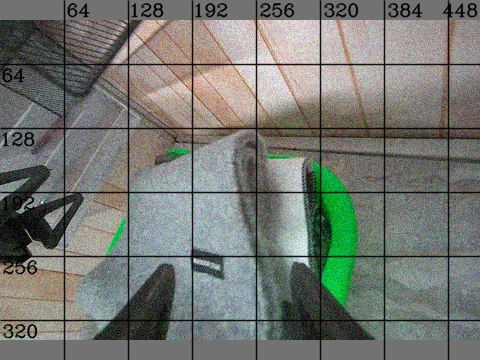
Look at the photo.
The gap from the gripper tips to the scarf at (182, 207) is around 14cm.
